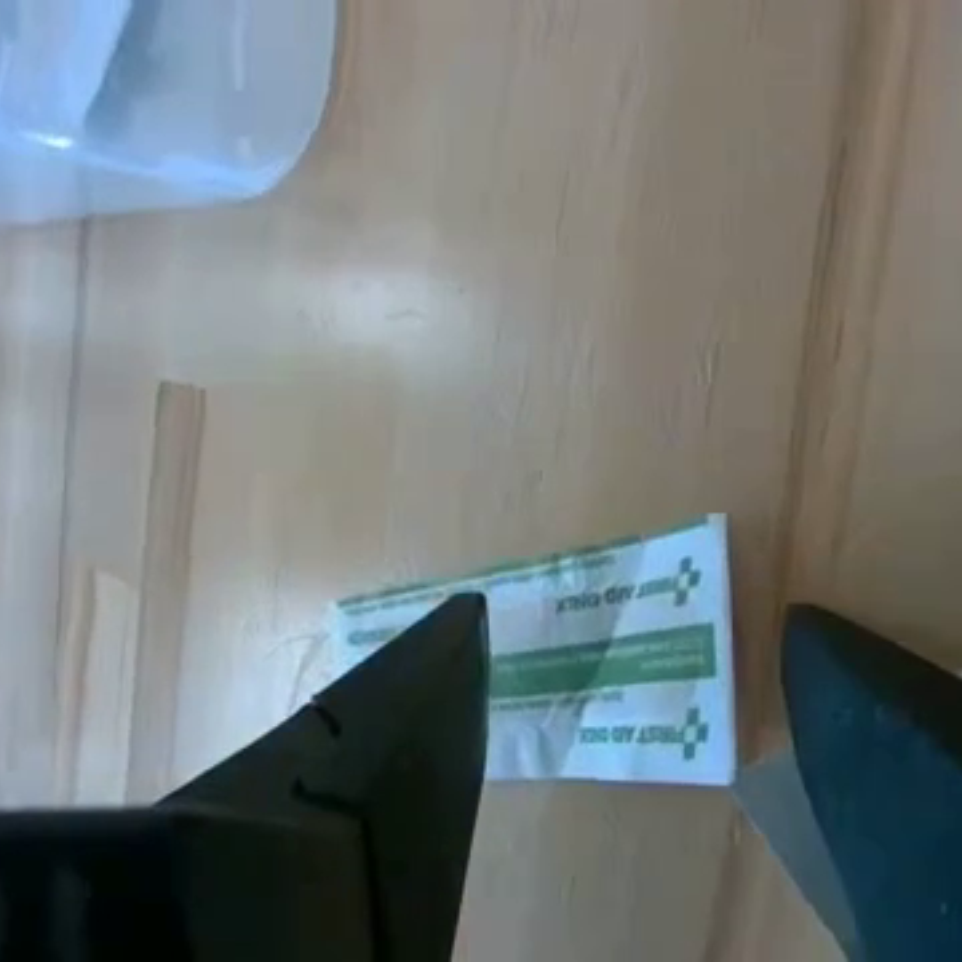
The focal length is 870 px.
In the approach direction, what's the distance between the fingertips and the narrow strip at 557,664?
0.024 m

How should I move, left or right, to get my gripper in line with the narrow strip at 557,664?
left

